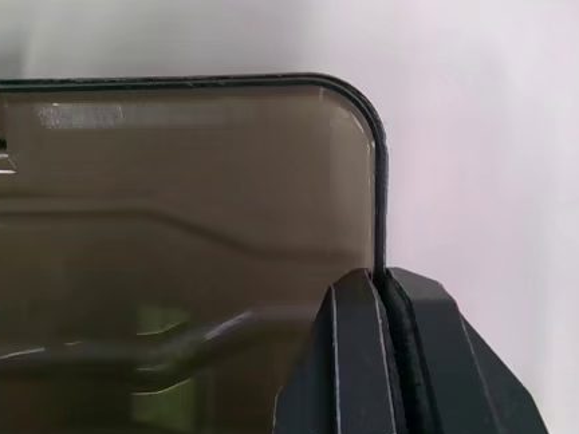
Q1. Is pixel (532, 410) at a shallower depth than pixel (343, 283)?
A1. yes

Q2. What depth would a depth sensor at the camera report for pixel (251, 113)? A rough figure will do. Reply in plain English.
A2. Measured from the camera, pixel (251, 113) is 4 inches away.

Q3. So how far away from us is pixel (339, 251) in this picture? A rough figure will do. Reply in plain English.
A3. Pixel (339, 251) appears at a camera distance of 4 inches.

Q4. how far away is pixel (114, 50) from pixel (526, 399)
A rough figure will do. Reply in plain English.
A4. A straight line from pixel (526, 399) to pixel (114, 50) would be 5 inches long.

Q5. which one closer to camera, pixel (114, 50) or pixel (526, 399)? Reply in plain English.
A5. Between pixel (526, 399) and pixel (114, 50), the nearer to the camera turns out to be pixel (526, 399).

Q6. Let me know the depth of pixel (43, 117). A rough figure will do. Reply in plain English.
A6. Pixel (43, 117) appears at a camera distance of 4 inches.

